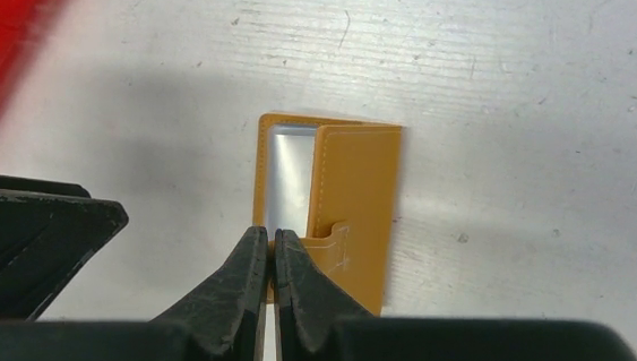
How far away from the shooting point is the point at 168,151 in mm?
306

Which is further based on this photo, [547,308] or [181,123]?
[181,123]

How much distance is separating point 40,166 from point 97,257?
79 millimetres

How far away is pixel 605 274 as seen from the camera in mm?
247

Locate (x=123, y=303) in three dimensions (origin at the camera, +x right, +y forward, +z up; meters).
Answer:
(-0.137, 0.334, -0.087)

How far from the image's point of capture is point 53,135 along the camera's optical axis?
1.086 feet

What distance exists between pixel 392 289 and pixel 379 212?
52 mm

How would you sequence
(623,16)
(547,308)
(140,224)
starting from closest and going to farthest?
(623,16)
(547,308)
(140,224)

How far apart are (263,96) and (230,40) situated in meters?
0.039

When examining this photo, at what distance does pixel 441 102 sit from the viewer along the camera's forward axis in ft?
0.841

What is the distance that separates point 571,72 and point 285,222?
0.526 ft

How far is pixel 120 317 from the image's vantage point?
1.106 feet

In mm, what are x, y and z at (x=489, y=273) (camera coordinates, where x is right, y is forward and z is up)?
(88, 262, -48)

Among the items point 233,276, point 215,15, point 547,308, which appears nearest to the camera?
point 233,276

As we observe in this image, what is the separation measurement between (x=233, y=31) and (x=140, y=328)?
0.271 metres

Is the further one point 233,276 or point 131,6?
point 131,6

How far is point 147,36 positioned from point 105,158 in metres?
0.087

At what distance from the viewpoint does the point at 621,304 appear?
247mm

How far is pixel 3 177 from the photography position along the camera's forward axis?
0.229m

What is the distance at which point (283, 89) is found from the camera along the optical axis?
0.916 feet

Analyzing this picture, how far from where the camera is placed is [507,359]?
3.3cm

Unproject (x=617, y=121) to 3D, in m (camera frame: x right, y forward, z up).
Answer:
(0.137, 0.236, 0.027)

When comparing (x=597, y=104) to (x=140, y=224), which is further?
(x=140, y=224)
